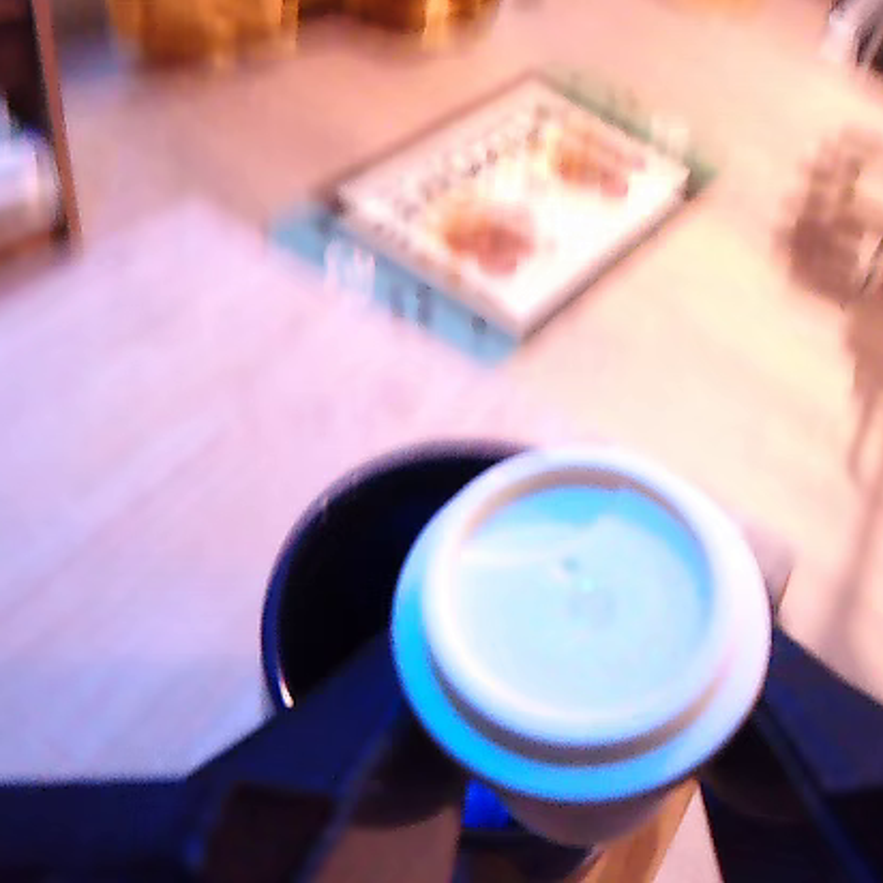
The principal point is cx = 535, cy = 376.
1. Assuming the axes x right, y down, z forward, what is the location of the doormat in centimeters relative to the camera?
(-10.7, -23.5, 155.5)
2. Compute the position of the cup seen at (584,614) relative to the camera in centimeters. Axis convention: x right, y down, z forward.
(0.5, 2.3, 9.2)
